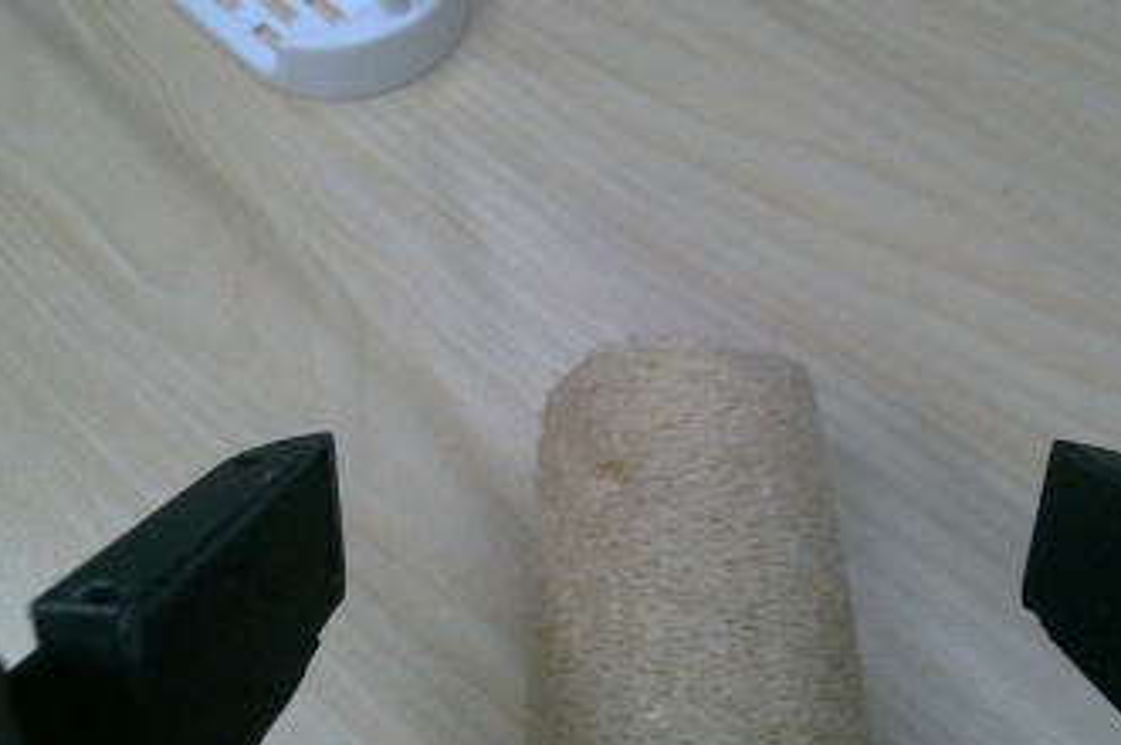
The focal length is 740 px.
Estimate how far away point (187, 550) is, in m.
0.064
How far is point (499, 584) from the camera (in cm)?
14.1
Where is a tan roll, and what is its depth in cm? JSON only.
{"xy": [695, 706], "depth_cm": 8.7}
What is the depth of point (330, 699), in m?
0.132
